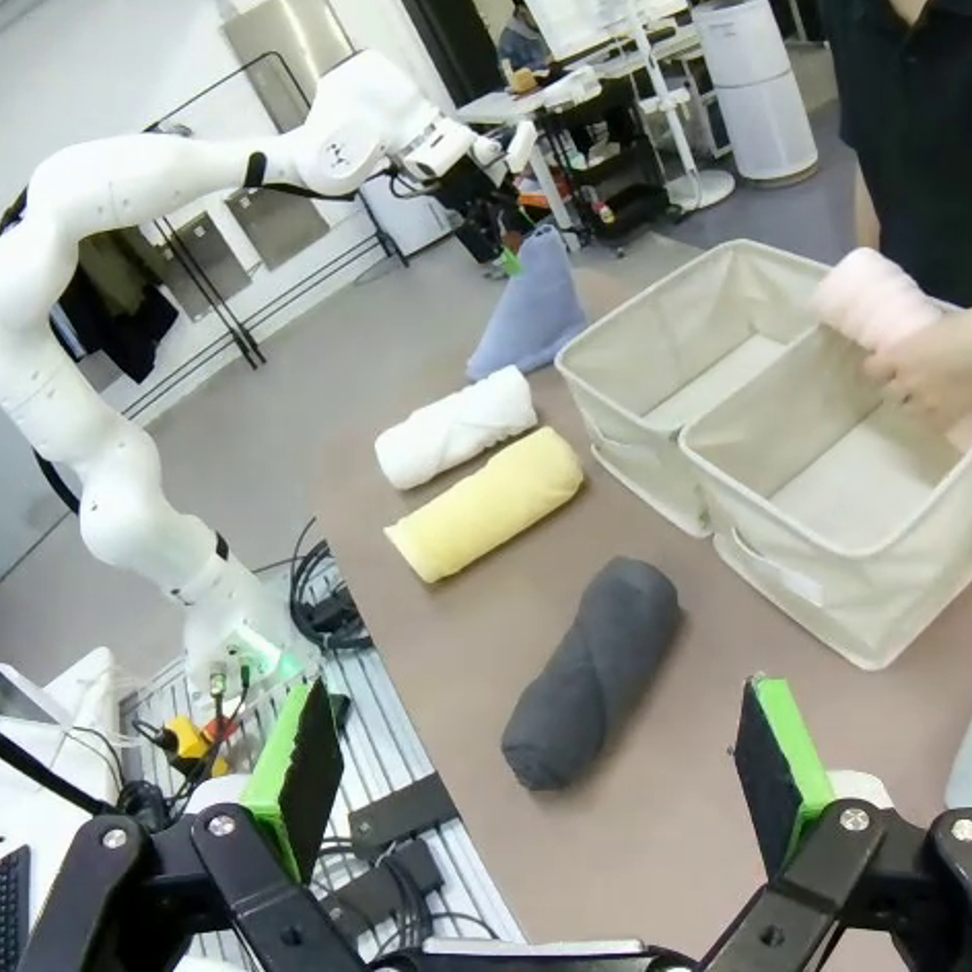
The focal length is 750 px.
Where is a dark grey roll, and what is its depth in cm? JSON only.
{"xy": [596, 678], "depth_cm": 57.6}
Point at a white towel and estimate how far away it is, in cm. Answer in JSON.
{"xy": [464, 425], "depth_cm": 93.1}
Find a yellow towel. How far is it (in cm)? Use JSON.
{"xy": [532, 476], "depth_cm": 79.6}
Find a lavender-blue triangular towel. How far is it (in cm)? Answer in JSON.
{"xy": [536, 318], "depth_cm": 101.2}
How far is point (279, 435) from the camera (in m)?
3.224
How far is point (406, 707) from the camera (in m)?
0.723
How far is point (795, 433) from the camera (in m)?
0.691
